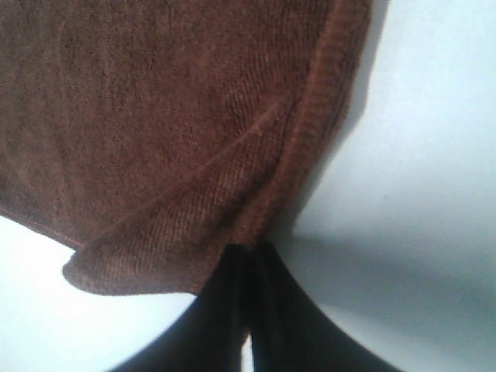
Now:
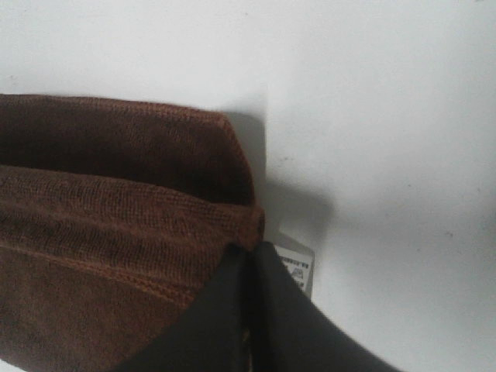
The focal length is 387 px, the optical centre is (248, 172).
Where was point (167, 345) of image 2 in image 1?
on the gripper
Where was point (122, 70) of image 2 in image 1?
out of view
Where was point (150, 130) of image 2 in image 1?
out of view
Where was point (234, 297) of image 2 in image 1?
on the gripper
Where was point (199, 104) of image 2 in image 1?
out of view
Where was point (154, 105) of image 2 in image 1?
out of view
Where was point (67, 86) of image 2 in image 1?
out of view
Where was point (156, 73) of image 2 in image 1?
out of view
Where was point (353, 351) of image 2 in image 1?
on the gripper
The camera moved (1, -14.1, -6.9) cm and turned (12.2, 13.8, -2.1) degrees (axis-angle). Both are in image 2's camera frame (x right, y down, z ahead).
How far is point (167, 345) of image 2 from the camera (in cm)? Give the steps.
In image 1: it moves with the camera, so can't triangulate
Depth by eye ≈ 6.7 cm
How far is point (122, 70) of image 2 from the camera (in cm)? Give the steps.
In image 1: out of view, so can't triangulate
Depth by eye ≈ 18.3 cm
